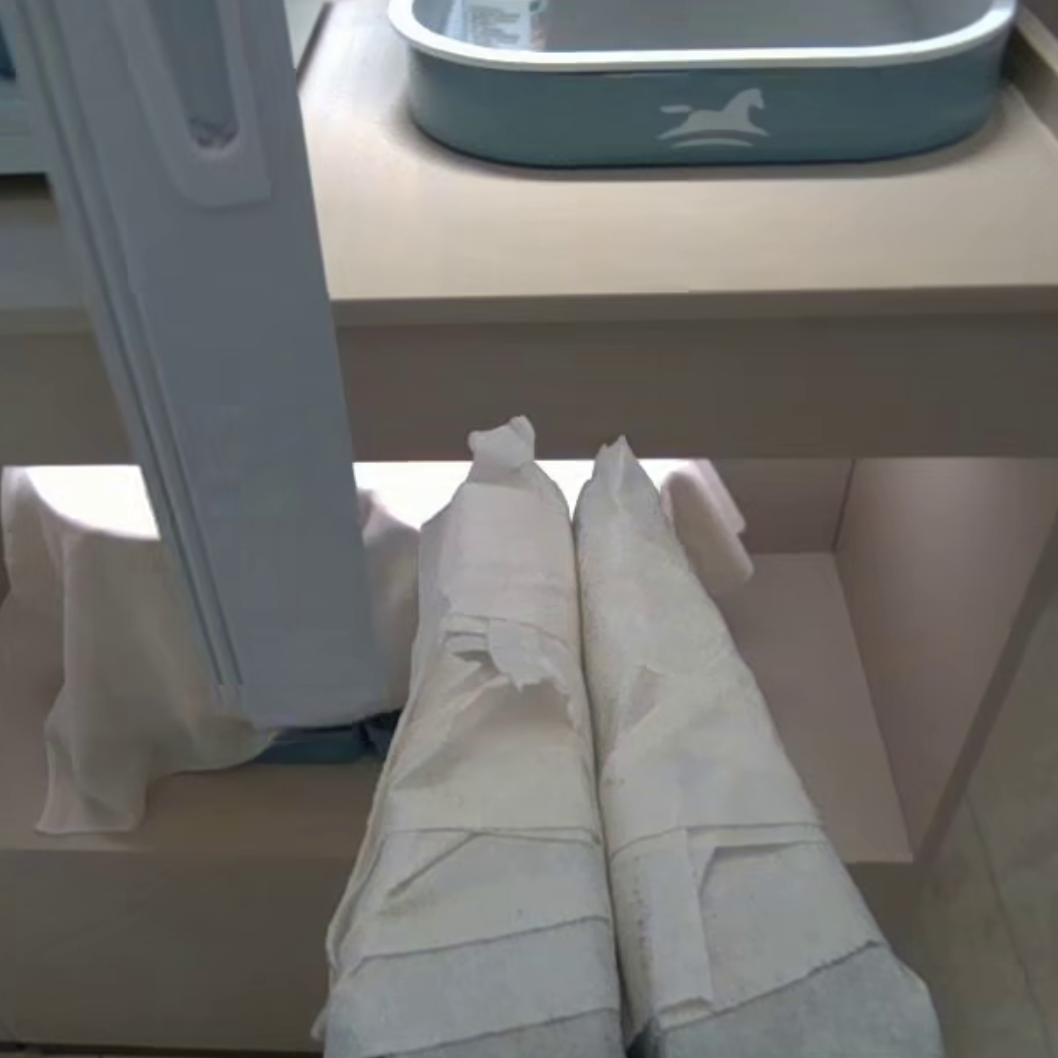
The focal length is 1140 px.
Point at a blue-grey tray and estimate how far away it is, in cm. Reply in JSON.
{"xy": [708, 116], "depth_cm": 60.2}
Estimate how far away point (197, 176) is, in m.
0.219
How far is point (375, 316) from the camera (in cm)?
54.4
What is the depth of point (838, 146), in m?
0.611
